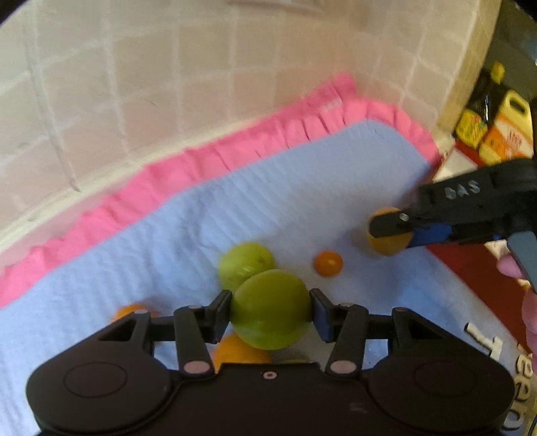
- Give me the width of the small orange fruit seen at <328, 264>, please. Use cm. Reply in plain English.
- Measured across, the small orange fruit seen at <328, 264> comes to 2.8 cm.
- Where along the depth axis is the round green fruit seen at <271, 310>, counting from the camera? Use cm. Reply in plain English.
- Seen from the camera, the round green fruit seen at <271, 310> lies at a depth of 12.4 cm.
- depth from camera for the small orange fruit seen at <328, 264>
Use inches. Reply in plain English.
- The camera sees the small orange fruit seen at <328, 264> at a depth of 8.7 in.
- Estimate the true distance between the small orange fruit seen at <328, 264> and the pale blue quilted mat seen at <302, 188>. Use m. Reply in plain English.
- The 3D distance between the small orange fruit seen at <328, 264> and the pale blue quilted mat seen at <302, 188> comes to 0.116 m.
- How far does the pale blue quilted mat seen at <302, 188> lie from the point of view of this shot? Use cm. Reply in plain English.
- The distance from the camera to the pale blue quilted mat seen at <302, 188> is 30.0 cm.
